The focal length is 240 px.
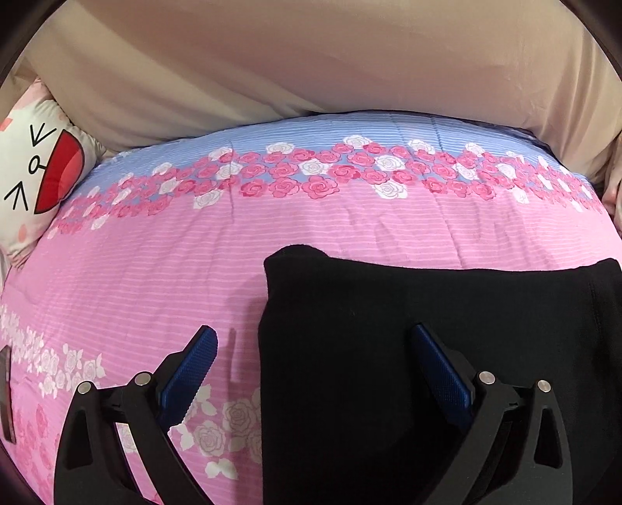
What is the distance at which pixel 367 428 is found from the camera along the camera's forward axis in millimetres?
83

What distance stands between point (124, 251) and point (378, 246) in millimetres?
250

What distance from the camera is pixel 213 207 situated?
22.4 cm

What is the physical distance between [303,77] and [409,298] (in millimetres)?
297

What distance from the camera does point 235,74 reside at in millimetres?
242

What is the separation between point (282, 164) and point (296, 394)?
23.9 centimetres

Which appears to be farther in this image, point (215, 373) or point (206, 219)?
point (206, 219)

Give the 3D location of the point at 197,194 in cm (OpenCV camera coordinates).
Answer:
(-12.9, -7.6, 24.2)

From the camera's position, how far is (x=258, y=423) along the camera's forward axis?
109 mm

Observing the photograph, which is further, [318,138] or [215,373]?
[318,138]

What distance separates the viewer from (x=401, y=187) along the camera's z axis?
0.224 metres

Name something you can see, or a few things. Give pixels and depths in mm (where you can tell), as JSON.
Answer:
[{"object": "white cartoon pillow", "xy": [35, 175]}, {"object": "pink floral quilt", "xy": [136, 280], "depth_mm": 174}]

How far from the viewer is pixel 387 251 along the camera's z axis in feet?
0.574

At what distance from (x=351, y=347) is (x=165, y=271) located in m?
0.162

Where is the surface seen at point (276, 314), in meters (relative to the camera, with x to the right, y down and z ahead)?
(-0.019, 0.029, 0.128)

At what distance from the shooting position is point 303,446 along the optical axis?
0.259 feet

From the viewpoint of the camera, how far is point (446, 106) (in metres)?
0.269

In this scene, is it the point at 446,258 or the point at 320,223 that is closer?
the point at 446,258
